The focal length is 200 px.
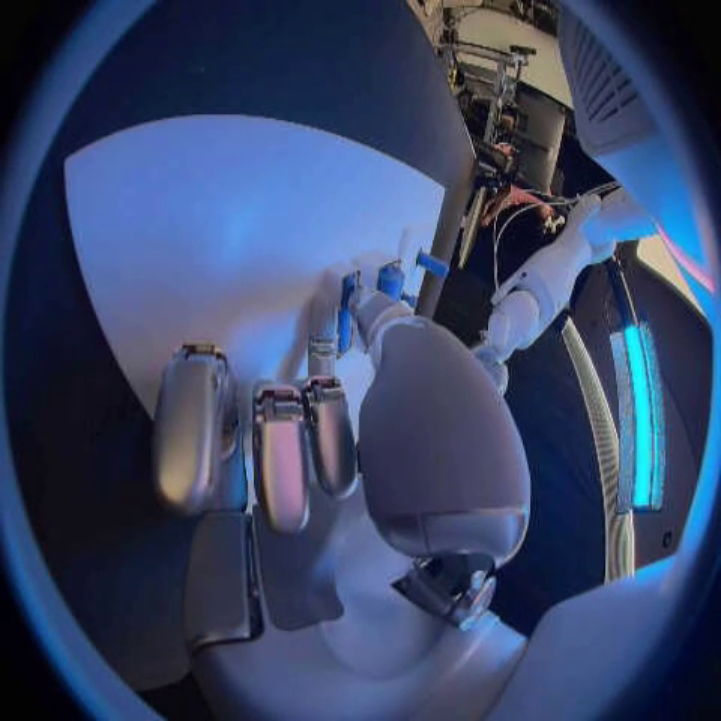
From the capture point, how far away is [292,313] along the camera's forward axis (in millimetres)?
113

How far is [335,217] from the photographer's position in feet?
0.366

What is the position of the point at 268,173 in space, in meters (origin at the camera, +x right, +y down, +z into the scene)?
(-0.037, -0.062, 0.067)

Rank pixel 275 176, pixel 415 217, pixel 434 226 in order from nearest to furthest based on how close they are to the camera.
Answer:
pixel 275 176
pixel 415 217
pixel 434 226

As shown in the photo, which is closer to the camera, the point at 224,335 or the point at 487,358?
the point at 224,335

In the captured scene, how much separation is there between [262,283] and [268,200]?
0.031m

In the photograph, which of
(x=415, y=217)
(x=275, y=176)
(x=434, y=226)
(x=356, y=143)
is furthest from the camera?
(x=434, y=226)

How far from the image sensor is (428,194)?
22.4 cm

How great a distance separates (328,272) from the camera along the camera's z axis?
12.7 cm

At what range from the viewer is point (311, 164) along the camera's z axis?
0.081 m

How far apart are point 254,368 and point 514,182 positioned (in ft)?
2.512

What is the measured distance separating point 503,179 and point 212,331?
2.513 feet

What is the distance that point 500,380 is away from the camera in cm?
32.0

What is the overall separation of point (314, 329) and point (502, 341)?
35.4cm

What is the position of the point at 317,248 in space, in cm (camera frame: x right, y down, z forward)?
(-2.3, -5.1, 11.0)

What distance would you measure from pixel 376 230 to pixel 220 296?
128 mm

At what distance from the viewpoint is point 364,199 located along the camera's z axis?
0.126 metres

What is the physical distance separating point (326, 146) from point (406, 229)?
0.143m

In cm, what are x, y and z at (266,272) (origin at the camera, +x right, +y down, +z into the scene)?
(-4.3, -3.3, 8.8)

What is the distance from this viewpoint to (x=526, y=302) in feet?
0.992

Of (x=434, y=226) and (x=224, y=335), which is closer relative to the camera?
(x=224, y=335)

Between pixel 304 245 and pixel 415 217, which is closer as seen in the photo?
pixel 304 245

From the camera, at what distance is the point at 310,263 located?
11.0 cm
